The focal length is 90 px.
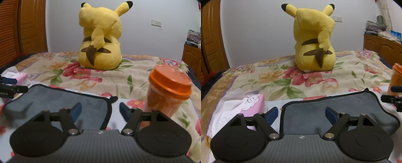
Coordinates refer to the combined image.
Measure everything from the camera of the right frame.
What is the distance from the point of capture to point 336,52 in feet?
2.410

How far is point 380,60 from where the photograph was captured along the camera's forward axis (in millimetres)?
616

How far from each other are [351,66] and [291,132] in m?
0.531

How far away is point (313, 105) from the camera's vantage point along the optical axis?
254 millimetres

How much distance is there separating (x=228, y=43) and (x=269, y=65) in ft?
4.181

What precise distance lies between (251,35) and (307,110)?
57.88 inches

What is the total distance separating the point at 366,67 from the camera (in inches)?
19.96

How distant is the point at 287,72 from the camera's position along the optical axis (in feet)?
1.694

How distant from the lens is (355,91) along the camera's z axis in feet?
0.979

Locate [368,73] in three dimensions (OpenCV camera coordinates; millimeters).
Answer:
(390, -79, 445)

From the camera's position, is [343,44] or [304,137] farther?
[343,44]

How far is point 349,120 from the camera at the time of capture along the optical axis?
8.7 centimetres

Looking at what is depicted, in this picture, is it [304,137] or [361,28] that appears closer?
[304,137]

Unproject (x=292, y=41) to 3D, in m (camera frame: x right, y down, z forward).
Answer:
(-0.159, -0.689, 1.293)

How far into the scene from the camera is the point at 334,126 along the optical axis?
7.2 centimetres

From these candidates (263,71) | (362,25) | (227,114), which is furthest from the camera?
(362,25)

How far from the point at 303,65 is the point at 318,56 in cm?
9.7

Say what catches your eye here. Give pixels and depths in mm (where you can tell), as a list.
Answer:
- dark grey towel (333, 106)
- bed (288, 78): 455 mm
- wooden cabinet (381, 46)
- big yellow plush toy (312, 40): 418 mm
- pink tissue box (251, 105): 191 mm
